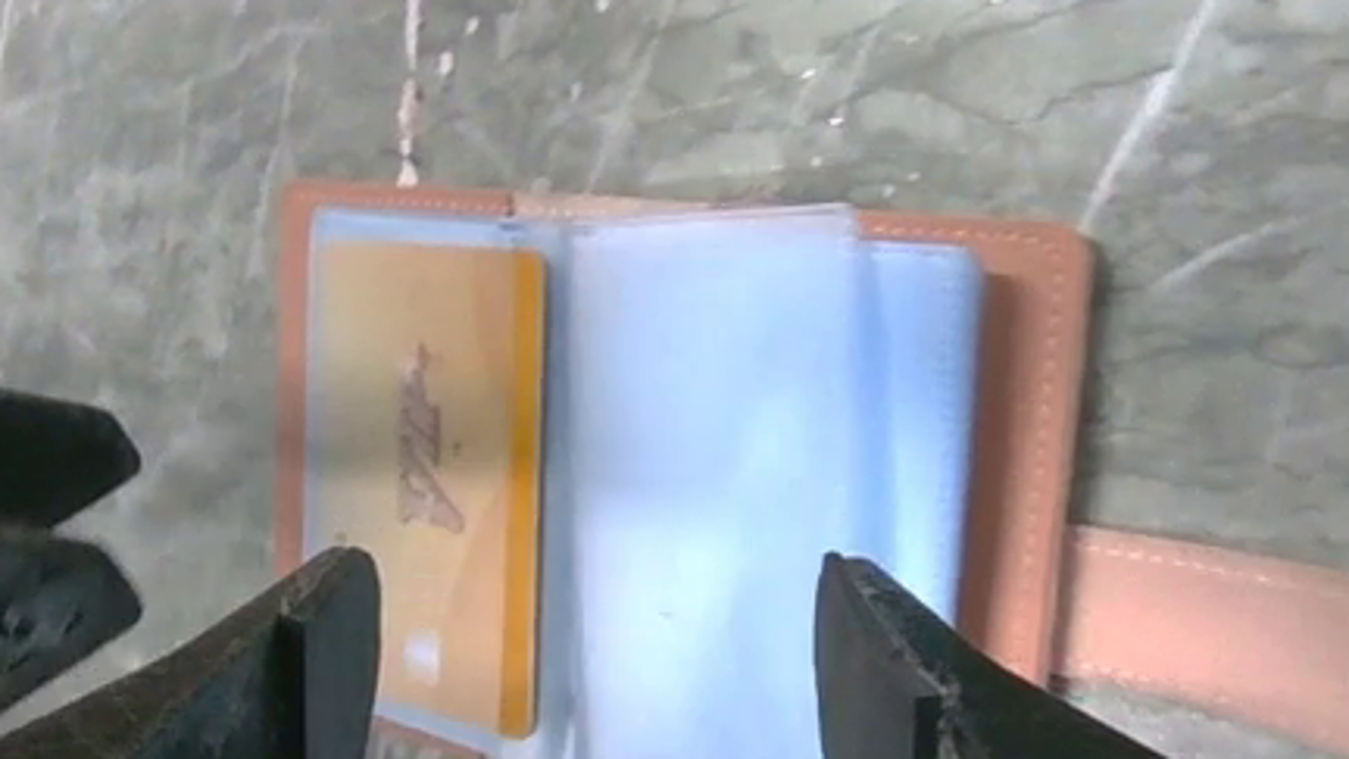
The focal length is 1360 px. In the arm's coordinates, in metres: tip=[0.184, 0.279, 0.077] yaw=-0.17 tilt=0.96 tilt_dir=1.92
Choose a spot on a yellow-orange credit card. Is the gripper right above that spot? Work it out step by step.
Yellow-orange credit card: pixel (423, 310)
Spot straight below the gripper: (844, 524)
Gap right in the picture ≈ -0.083 m
Gap up in the picture ≈ 0.031 m
Picture right, in the arm's axes = (cos(yaw), sin(yaw)) = (cos(-0.17), sin(-0.17)) = (0.986, -0.169)
Picture up, in the arm's axes = (-sin(yaw), cos(yaw)) = (0.169, 0.986)
Move = gap right × picture right + gap up × picture up = -0.083 × (0.986, -0.169) + 0.031 × (0.169, 0.986) = (-0.077, 0.045) m
New position = tip + move = (0.184, 0.279) + (-0.077, 0.045) = (0.107, 0.324) m
Length of the move = √((-0.077)² + 0.045²) = 0.089 m
Lined up (within 0.02 m)? 0.089 ≥ 0.02, so no
